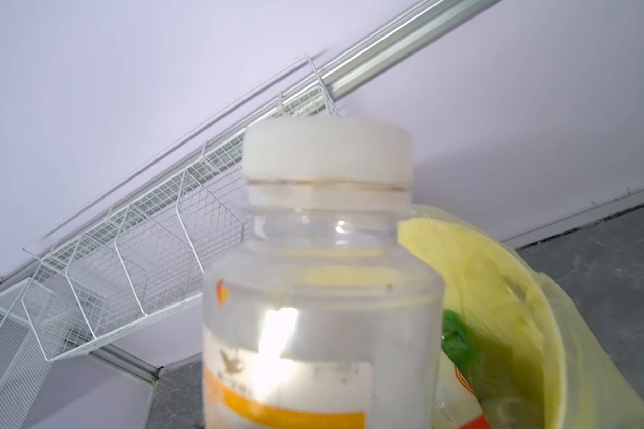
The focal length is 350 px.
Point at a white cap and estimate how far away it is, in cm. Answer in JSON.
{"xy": [319, 161], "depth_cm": 6.7}
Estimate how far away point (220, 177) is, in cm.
51.8
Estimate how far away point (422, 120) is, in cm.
46.8
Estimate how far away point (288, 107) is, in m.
0.424
